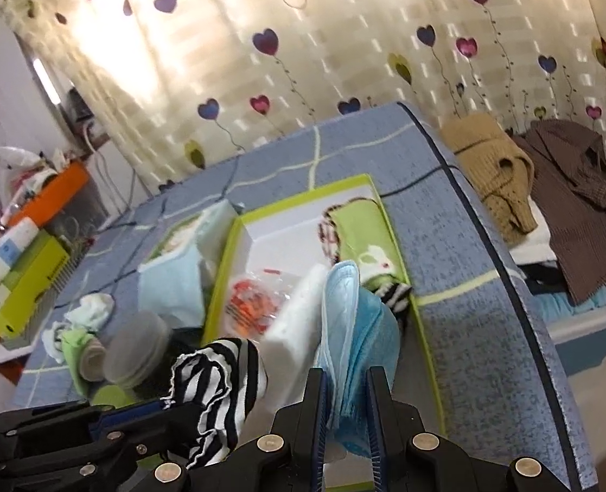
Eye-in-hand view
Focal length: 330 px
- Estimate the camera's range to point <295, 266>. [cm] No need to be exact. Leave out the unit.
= 32
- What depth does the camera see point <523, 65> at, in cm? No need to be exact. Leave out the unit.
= 56
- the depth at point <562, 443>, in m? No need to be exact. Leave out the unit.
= 0.11
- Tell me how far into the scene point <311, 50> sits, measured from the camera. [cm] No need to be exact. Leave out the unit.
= 59
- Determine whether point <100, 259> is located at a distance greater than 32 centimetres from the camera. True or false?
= True
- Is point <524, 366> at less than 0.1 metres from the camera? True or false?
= False
